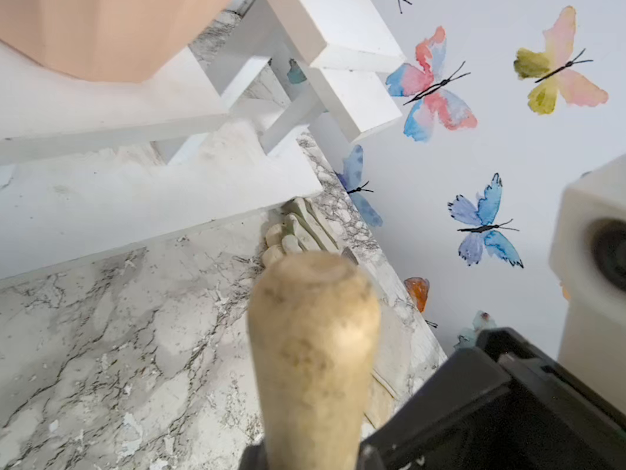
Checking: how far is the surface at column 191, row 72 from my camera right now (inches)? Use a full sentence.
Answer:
From the viewpoint of this photo, the surface at column 191, row 72 is 9.4 inches away.
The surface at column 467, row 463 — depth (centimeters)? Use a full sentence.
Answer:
The depth of the surface at column 467, row 463 is 11.8 centimeters.
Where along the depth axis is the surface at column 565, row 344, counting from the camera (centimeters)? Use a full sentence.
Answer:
The estimated depth of the surface at column 565, row 344 from the camera is 12.4 centimeters.
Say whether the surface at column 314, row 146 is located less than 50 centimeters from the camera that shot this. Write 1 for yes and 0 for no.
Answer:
0
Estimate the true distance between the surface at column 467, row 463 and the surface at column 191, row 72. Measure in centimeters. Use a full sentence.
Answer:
From the surface at column 467, row 463 to the surface at column 191, row 72 it is 23.0 centimeters.
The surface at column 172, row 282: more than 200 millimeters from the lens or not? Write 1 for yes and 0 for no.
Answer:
1
